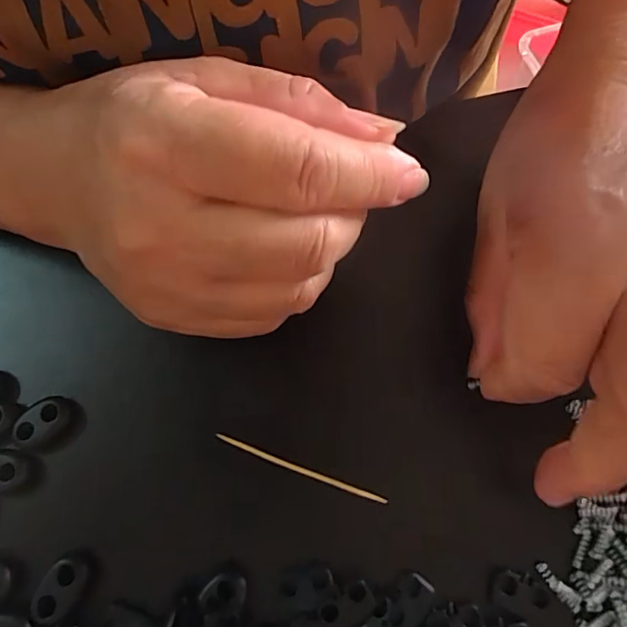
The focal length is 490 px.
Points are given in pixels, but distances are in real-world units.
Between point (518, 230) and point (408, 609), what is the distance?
0.12 m

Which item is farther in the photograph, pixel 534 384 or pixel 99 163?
pixel 534 384

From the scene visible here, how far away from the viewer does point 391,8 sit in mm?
157

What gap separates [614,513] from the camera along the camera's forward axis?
0.17 metres

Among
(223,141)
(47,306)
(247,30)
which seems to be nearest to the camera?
(223,141)

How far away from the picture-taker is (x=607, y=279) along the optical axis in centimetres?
12.8

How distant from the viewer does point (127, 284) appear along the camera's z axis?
0.423ft

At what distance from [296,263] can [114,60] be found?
9.7 cm

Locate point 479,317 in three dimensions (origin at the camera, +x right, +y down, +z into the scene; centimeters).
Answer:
(5.6, 0.1, 17.2)

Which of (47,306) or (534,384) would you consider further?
(47,306)

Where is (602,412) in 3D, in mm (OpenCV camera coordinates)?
(74, 25, 133)

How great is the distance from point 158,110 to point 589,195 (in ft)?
0.36

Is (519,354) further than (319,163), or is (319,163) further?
(519,354)

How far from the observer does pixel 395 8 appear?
157 mm

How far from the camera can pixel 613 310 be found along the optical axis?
5.12 inches

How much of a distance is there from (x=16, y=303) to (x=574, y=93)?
783 mm

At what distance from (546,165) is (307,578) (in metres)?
0.15

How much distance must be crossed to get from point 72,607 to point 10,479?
47 mm

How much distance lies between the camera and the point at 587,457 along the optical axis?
0.457ft

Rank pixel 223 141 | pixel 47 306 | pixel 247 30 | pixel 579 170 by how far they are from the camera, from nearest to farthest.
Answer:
pixel 223 141
pixel 579 170
pixel 247 30
pixel 47 306

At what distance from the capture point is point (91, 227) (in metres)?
0.13

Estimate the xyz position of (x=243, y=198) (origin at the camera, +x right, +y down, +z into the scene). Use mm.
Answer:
(-17, -28, 116)

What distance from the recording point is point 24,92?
154 millimetres
